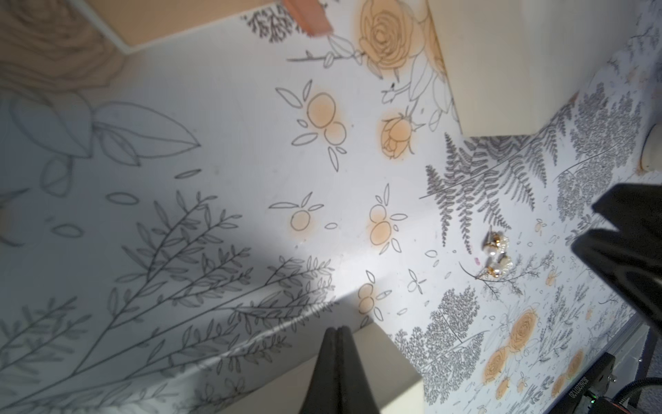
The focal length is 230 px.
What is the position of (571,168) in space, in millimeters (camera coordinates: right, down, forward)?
(198, -29, 193)

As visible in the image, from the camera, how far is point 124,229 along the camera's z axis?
73mm

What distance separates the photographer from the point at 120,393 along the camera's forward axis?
0.082m

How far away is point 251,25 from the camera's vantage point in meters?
0.077

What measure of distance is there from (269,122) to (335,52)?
3.7 cm

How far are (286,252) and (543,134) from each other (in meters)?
0.195

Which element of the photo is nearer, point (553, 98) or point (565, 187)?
point (553, 98)

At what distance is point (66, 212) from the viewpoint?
0.219 feet

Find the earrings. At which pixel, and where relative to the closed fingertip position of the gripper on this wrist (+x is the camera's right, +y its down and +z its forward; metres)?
(495, 254), offset (0.109, -0.020, 0.061)

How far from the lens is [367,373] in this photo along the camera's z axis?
103mm

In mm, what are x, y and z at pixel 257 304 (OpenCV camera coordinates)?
(-32, 38, 97)

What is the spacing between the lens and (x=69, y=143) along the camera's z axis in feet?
0.210

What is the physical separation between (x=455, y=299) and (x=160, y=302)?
0.165 meters

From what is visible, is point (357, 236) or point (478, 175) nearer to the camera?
point (357, 236)

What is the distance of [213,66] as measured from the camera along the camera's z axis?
0.075 metres

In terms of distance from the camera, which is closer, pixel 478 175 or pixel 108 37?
pixel 108 37

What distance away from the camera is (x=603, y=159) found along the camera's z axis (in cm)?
21.7

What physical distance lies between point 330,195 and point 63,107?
8.4 cm
